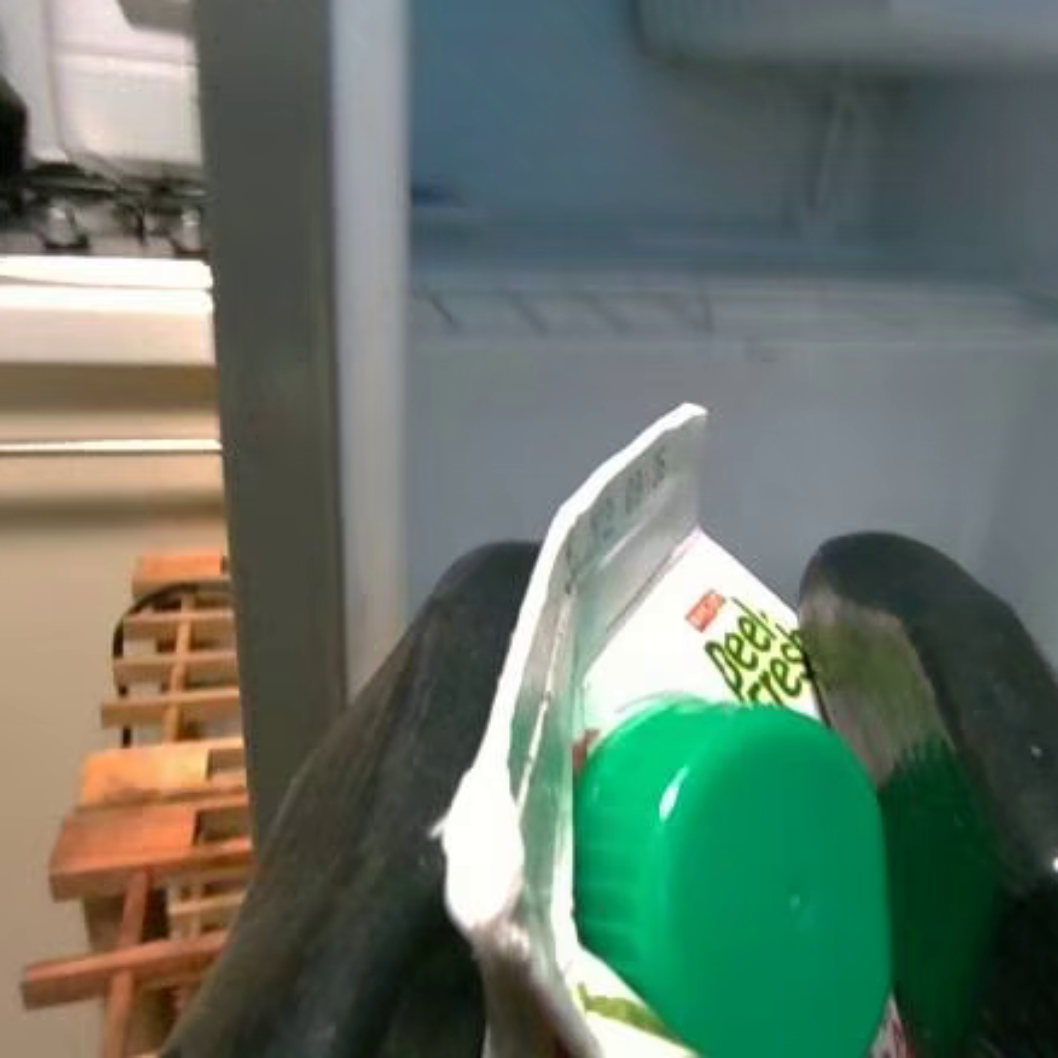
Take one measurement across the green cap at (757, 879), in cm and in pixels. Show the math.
Real size ≈ 2.2 cm
Edge pixels: (576, 879), (885, 879)
Size in the image = 885 − 576 = 309 px
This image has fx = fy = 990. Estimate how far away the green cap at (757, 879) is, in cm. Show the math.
Distance = focal length × real size ÷ size in the image = 990 × 2.2 ÷ 309 = 7.0 cm
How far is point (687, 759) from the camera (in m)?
0.068
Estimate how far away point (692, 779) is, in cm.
6.7
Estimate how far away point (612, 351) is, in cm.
35.0
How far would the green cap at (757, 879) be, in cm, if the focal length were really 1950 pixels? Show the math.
Distance = focal length × real size ÷ size in the image = 1950 × 2.2 ÷ 309 = 13.9 cm
